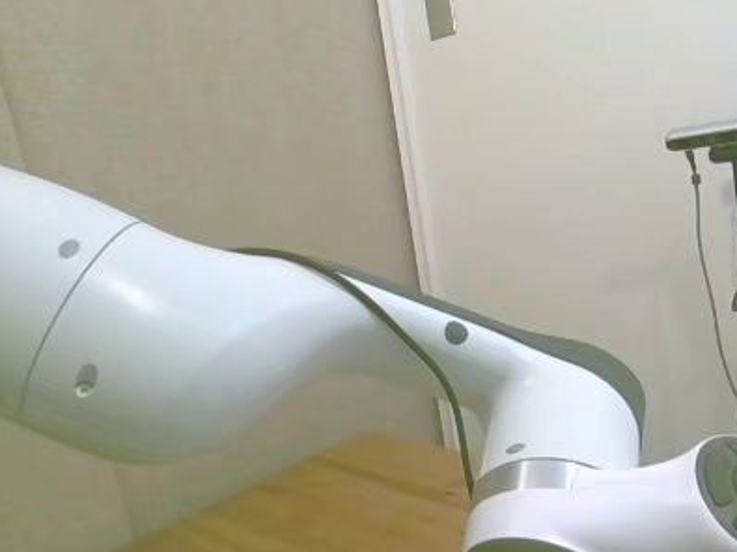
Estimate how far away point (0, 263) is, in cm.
29.4
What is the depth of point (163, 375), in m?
0.308
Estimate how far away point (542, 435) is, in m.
0.401
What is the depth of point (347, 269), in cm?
41.3
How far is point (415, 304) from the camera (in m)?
0.421
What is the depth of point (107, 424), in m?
0.310
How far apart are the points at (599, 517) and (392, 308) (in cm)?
15.9
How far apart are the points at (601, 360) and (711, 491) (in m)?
0.121
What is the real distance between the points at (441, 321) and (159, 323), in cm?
16.1
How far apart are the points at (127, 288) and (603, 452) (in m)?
0.247
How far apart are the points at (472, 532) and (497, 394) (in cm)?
9.3
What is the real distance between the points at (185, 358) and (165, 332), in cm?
1.4
